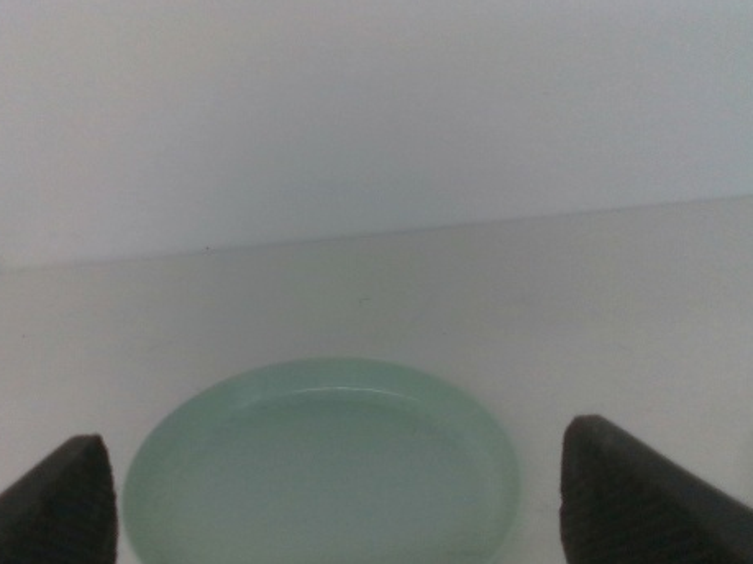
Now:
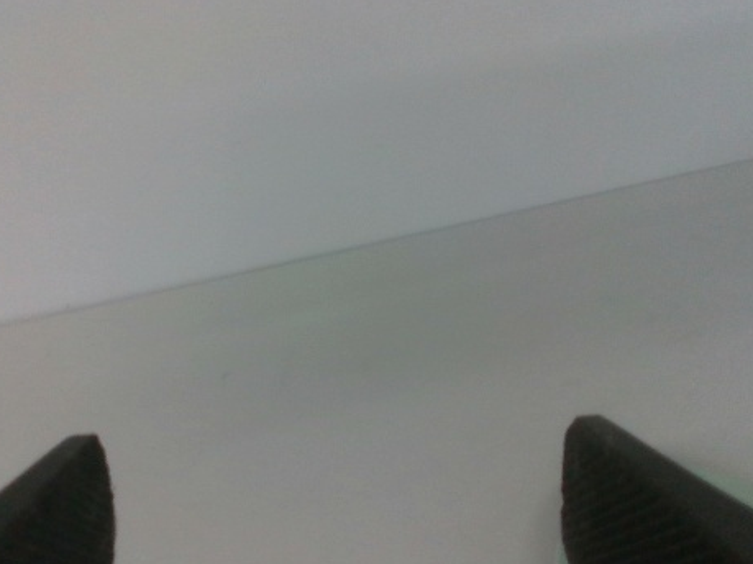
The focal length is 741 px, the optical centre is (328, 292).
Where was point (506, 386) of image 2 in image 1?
[692, 319]
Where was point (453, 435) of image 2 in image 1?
[627, 351]
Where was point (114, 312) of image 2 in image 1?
[249, 254]
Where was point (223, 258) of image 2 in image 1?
[367, 209]
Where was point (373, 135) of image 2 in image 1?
[535, 78]
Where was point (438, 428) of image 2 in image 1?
[608, 346]
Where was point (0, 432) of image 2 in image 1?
[122, 322]
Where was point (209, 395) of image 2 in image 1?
[340, 310]
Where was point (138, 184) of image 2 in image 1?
[292, 107]
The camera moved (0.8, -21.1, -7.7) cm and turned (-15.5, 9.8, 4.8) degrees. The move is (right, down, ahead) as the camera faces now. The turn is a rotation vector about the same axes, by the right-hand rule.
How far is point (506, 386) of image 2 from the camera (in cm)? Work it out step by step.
Match in image 1: (692, 319)
Lens distortion: small
Corrected for the turn = (692, 319) rotated by (15.5, -9.8, -4.8) degrees = (546, 95)
Disparity in y = 95 - 386 = -291 px
Pixels from centre = 95 - 292 = -197 px
Depth = (focal length * move down - pixels from centre * move ahead) / disparity = (741 * (-21.1) - (-197) * (-7.7)) / (-291) = (-15635.1 - 1516.9) / (-291) = -17152 / (-291) = 58.9 cm
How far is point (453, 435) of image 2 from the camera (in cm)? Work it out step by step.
Match in image 1: (627, 351)
Lens distortion: small
Corrected for the turn = (627, 351) rotated by (15.5, -9.8, -4.8) degrees = (487, 131)
Disparity in y = 131 - 435 = -304 px
Pixels from centre = 131 - 292 = -161 px
Depth = (focal length * move down - pixels from centre * move ahead) / disparity = (741 * (-21.1) - (-161) * (-7.7)) / (-304) = (-15635.1 - 1239.7) / (-304) = -16874.8 / (-304) = 55.5 cm
